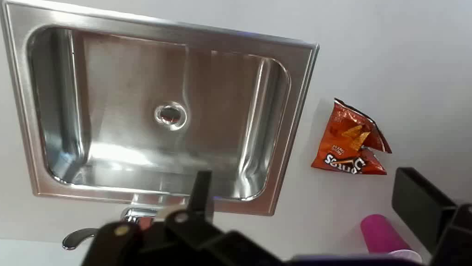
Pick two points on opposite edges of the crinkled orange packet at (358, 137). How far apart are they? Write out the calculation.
True size ≈ 11.5 cm
Endpoints: (347, 172), (367, 115)
Size in the image = √((367 - 347)² + (172 - 115)²) = 60 px
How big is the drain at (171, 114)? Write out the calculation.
True size ≈ 6.6 cm
Endpoints: (156, 106), (185, 122)
Size in the image = √((185 - 156)² + (122 - 106)²) = 33 px
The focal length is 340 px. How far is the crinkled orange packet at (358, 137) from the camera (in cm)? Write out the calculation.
Depth = focal length × true size / size in the image = 340 × 11.5 / 60 = 65.2 cm
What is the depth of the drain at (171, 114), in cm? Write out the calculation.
Depth = focal length × true size / size in the image = 340 × 6.6 / 33 = 68.0 cm
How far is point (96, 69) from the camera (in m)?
0.646
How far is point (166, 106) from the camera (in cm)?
68.9
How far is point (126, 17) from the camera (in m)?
0.496
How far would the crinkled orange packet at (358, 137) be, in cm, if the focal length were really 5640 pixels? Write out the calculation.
Depth = focal length × true size / size in the image = 5640 × 11.5 / 60 = 1081.0 cm
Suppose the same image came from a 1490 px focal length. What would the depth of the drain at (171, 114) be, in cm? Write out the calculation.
Depth = focal length × true size / size in the image = 1490 × 6.6 / 33 = 298.0 cm
